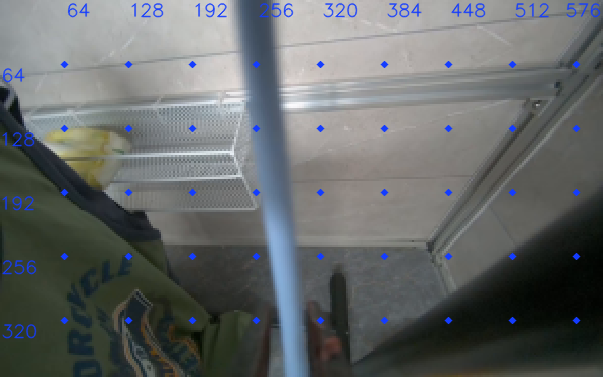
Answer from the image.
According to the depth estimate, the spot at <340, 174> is 45 centimeters from the camera.
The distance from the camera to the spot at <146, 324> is 30 centimeters.
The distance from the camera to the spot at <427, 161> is 42 centimeters.
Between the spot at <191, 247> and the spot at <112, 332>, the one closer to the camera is the spot at <112, 332>.
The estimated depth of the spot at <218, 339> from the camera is 43 centimeters.
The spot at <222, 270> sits 60 centimeters from the camera.
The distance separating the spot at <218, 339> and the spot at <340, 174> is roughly 41 centimeters.
